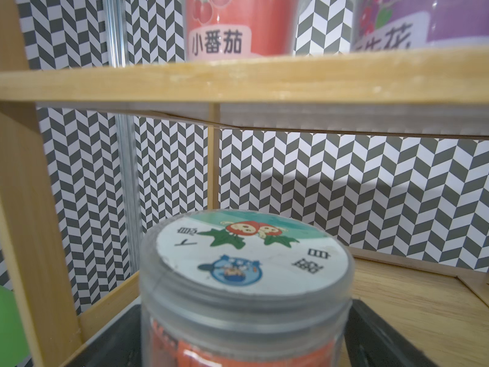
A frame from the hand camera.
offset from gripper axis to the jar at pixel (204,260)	0.4in left, then 1.5in up
